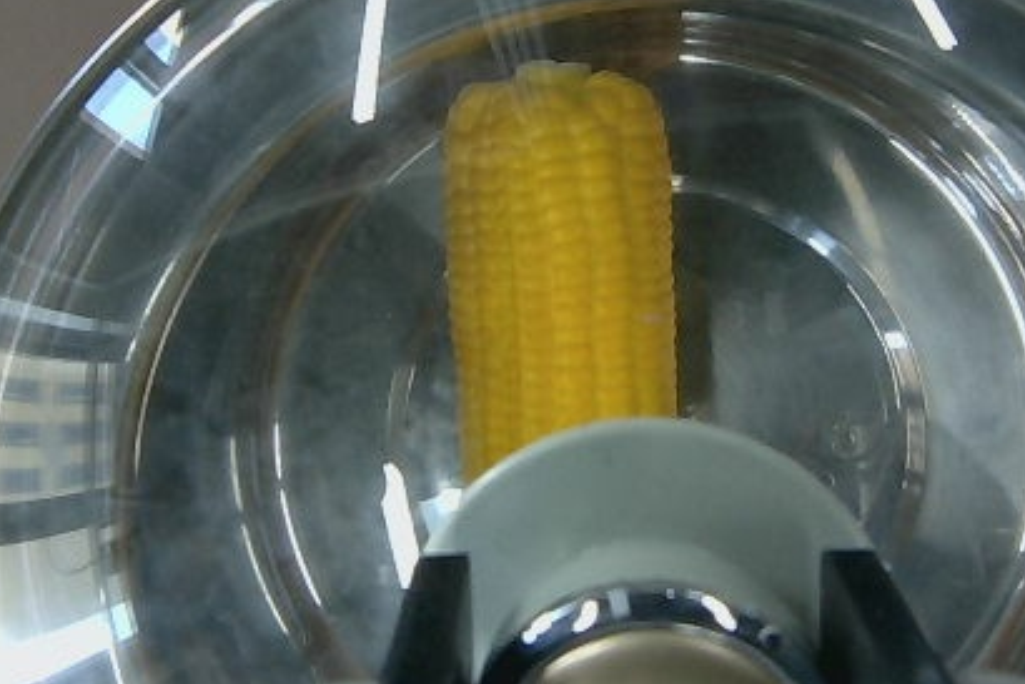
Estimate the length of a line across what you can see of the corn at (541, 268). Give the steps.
Physical span: about 4.9 cm
Opposite edges: (446, 273), (674, 263)
Apparent span = sqrt((674 - 446)^2 + (273 - 263)^2) = 228 px
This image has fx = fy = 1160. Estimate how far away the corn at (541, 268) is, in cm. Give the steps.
Distance = focal length * physical span / apparent span = 1160 * 4.9 / 228 = 24.9 cm
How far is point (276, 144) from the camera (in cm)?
22.1
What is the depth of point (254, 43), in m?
0.203
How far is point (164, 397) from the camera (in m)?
0.226
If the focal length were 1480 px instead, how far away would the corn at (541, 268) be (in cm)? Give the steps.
Distance = focal length * physical span / apparent span = 1480 * 4.9 / 228 = 31.8 cm
